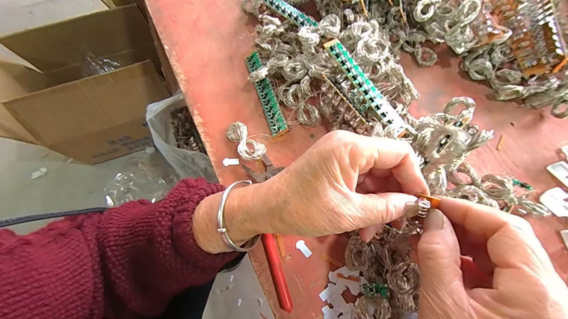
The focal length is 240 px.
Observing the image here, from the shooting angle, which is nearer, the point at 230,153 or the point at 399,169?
the point at 399,169

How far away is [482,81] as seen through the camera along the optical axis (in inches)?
12.24

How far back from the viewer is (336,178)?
0.501 ft

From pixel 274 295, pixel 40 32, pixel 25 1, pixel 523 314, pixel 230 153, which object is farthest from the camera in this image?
pixel 25 1

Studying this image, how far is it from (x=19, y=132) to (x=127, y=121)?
250 mm

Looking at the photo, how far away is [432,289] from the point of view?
0.138 metres

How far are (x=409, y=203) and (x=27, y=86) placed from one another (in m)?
1.110

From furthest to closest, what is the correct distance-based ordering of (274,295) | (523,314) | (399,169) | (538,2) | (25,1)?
(25,1), (538,2), (274,295), (399,169), (523,314)

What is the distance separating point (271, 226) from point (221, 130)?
162 millimetres

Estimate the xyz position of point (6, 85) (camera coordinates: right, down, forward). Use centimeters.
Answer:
(-78.4, -21.0, 68.4)

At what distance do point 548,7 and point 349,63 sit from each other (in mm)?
270

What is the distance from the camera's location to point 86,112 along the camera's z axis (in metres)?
0.671

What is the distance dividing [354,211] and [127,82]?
72.9cm

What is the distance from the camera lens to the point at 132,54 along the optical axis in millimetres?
834

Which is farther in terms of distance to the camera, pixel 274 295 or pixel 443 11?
pixel 443 11

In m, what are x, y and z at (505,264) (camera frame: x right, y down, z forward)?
(0.113, 0.053, 0.123)

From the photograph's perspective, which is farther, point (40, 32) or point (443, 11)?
point (40, 32)

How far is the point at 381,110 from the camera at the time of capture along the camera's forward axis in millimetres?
253

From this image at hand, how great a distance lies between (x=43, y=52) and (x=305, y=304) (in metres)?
1.012

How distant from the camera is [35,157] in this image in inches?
34.52

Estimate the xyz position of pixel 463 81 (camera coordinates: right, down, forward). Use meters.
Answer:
(0.234, -0.102, 0.315)

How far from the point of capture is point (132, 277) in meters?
0.215

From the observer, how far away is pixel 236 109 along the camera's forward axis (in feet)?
0.990
